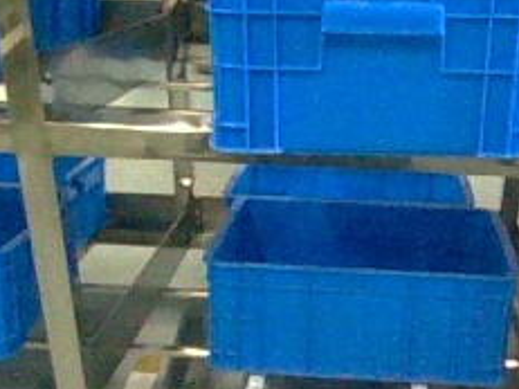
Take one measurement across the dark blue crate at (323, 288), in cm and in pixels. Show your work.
Real size: about 40.5 cm
Edges: (211, 283), (514, 298)
Apparent size = sqrt((514 - 211)^2 + (298 - 283)^2) = 303 px
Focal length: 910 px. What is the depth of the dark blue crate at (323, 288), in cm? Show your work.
Depth = focal length * real size / apparent size = 910 * 40.5 / 303 = 121.6 cm
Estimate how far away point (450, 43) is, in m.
0.805
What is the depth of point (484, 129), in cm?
84.2
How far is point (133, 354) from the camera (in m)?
1.483
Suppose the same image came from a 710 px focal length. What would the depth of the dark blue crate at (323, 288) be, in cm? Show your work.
Depth = focal length * real size / apparent size = 710 * 40.5 / 303 = 94.9 cm
